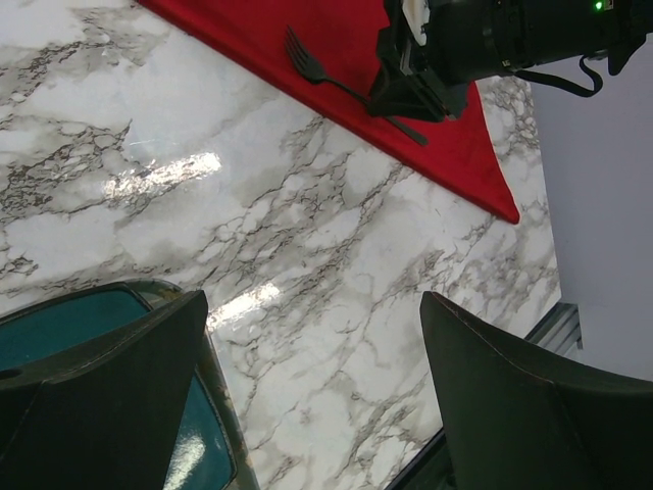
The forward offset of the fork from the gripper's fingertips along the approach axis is 26.9 centimeters.
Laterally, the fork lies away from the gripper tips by 1.1 centimeters left.
